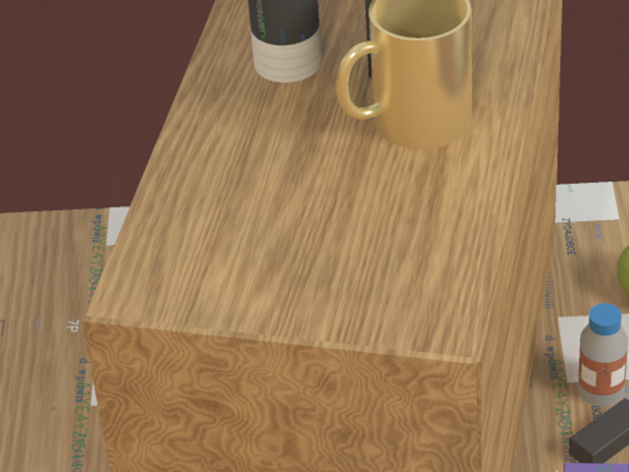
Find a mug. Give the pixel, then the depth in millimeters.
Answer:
(416, 72), 1614 millimeters

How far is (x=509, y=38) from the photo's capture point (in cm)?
177.4

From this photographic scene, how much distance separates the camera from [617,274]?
1995 millimetres

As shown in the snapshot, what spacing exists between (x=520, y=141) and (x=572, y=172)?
160.1cm

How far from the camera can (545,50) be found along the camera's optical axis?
1765 mm

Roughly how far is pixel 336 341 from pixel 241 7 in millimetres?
443

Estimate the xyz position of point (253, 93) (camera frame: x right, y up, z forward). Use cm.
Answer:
(-5.3, 12.3, 173.7)

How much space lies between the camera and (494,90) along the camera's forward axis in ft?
5.64

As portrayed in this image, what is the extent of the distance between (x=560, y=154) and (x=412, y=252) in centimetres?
174.6

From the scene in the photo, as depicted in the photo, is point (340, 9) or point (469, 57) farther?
point (340, 9)

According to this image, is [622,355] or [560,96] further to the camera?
[560,96]

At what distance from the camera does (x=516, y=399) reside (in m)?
1.81

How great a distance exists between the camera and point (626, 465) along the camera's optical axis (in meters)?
1.75

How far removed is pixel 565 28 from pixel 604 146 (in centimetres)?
33.1

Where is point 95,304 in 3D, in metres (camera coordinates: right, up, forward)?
(-0.169, -0.053, 1.552)

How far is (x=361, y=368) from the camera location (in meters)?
1.51

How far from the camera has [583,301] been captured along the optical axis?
2013 millimetres

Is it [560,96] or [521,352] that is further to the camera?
[560,96]
